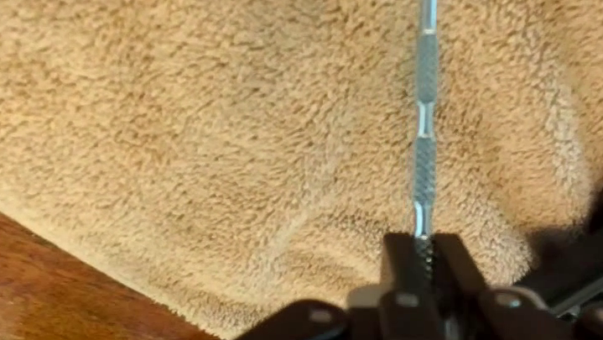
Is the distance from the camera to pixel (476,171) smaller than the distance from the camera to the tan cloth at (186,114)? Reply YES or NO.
NO

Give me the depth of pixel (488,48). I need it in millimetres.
224 millimetres

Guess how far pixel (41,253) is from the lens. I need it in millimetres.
254 millimetres

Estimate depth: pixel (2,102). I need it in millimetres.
200 millimetres

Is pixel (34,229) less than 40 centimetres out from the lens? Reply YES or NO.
YES

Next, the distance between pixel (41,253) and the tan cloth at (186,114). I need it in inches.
3.7 inches

